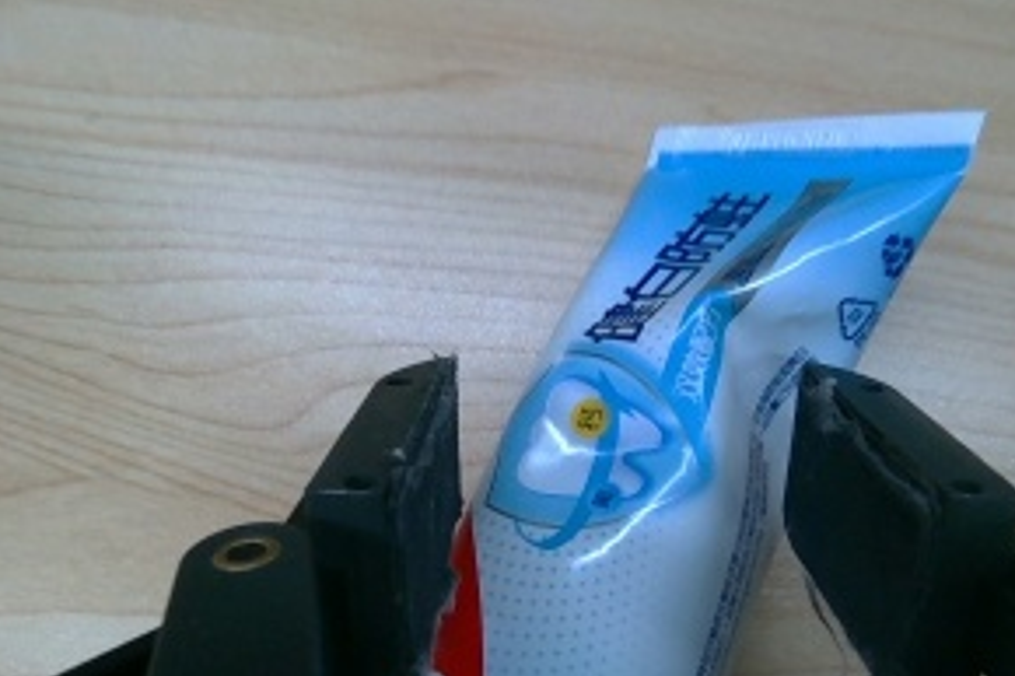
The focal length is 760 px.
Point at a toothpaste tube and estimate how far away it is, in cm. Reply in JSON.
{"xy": [617, 527], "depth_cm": 9.9}
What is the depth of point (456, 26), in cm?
15.9
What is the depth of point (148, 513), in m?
0.132
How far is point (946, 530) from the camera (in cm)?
6.9
